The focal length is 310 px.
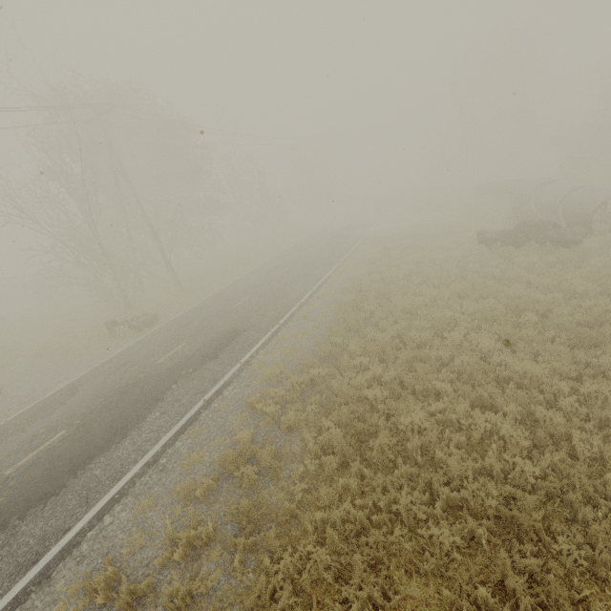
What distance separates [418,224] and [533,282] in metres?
13.8

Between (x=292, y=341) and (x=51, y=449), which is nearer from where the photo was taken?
(x=51, y=449)

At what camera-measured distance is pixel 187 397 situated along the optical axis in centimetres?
954

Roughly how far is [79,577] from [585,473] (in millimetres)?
8892

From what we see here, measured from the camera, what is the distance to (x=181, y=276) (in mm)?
26375

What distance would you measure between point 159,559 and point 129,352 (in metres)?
10.2

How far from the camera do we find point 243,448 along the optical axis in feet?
24.3

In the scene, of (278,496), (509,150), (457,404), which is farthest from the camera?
(509,150)

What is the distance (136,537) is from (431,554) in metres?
5.36

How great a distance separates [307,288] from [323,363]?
7.12 meters

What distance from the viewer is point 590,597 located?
13.2ft

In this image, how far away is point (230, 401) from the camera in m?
9.22

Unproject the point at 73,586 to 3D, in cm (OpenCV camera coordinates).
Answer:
(-396, 479, 520)

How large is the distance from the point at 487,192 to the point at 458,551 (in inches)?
1283

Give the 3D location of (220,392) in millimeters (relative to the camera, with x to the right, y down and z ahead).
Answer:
(-2694, 2754, 9633)

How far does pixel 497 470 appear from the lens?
5570 millimetres

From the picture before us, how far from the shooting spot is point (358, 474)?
6246mm

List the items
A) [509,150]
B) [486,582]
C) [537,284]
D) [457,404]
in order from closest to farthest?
[486,582] < [457,404] < [537,284] < [509,150]

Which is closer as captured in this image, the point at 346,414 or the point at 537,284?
the point at 346,414

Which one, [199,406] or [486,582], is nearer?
[486,582]

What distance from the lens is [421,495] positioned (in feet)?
17.6
